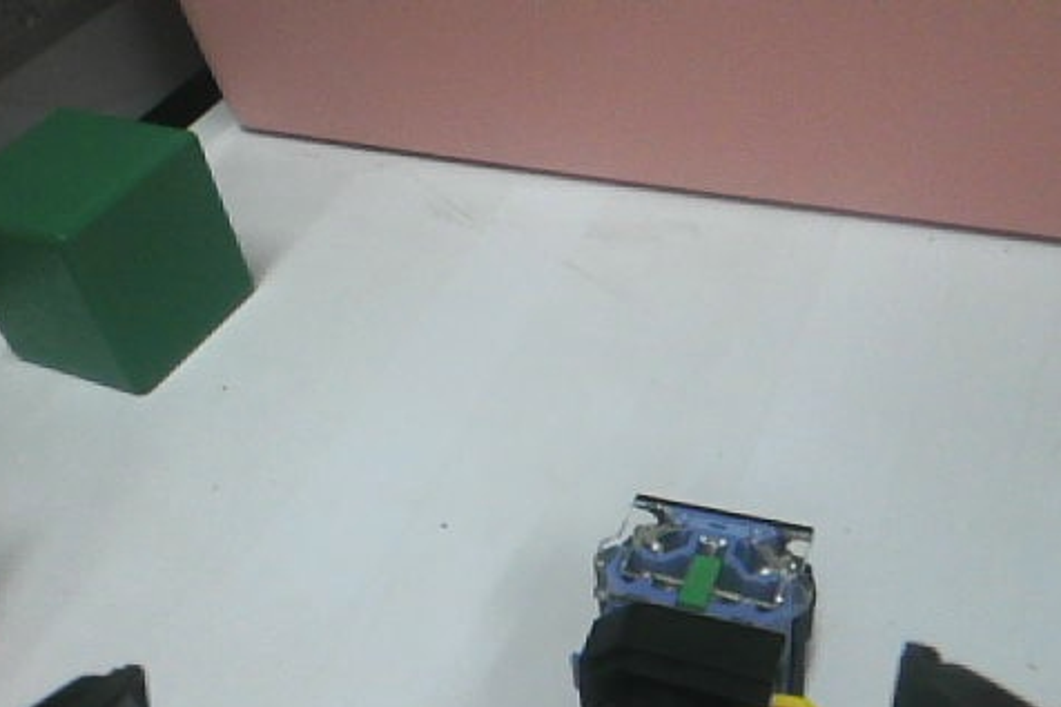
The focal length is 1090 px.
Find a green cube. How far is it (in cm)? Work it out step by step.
Location: (90, 235)
Edges: (31, 129), (180, 363)
Apparent span = sqrt((180 - 31)^2 + (363 - 129)^2) = 277 px
True span ≈ 7.0 cm
Depth = focal length * true span / apparent span = 1090 * 7.0 / 277 = 27.5 cm
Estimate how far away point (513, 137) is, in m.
0.324
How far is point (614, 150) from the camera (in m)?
0.311
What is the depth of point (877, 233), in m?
0.289
